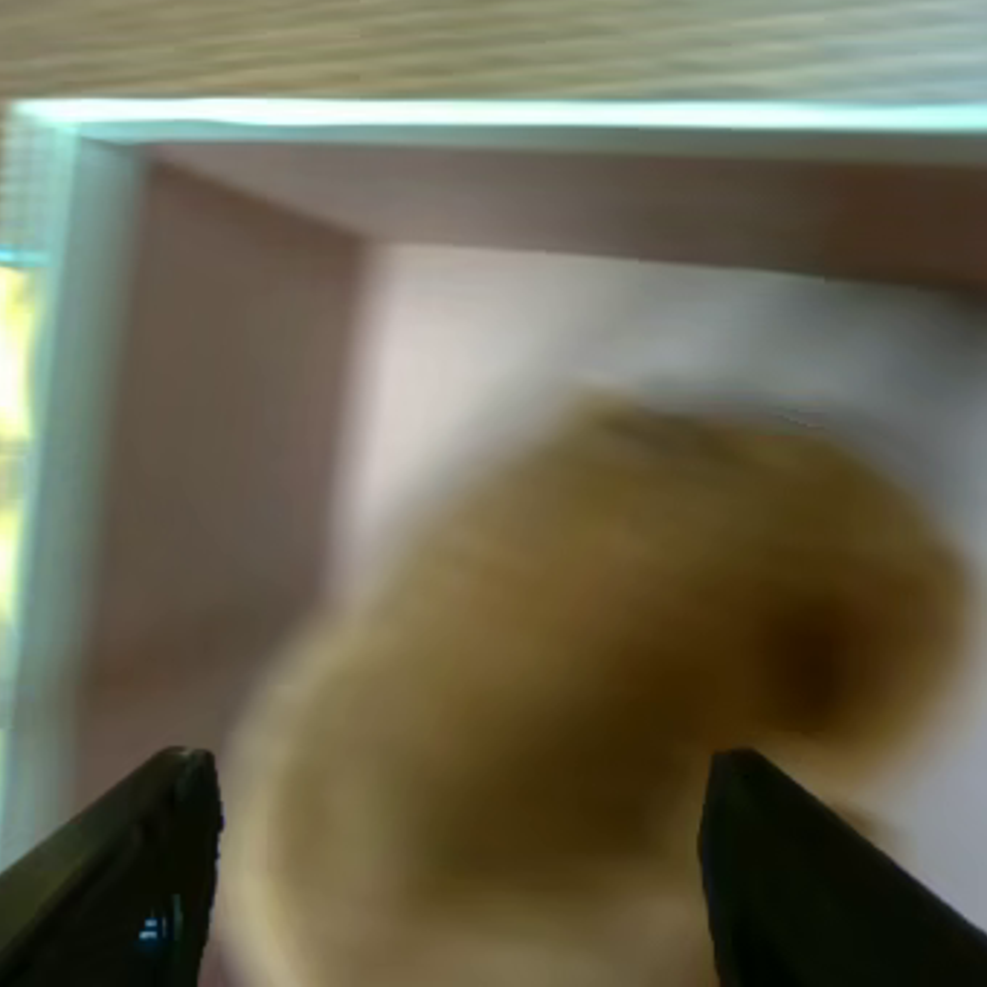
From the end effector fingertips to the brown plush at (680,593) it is 9.3cm.
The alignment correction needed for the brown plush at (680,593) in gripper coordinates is 4.4cm right and 2.5cm down.
